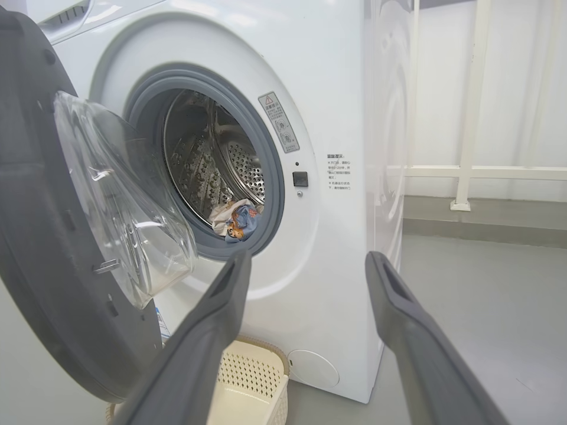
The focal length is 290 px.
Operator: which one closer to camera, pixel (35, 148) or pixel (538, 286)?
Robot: Pixel (35, 148)
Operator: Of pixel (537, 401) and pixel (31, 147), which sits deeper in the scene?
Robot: Pixel (537, 401)
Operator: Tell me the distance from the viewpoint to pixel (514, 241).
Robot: 103.3 cm
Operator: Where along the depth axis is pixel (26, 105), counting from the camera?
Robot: 22.7 cm
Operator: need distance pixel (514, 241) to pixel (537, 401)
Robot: 70.2 cm
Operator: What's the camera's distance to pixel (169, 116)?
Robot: 59.3 cm
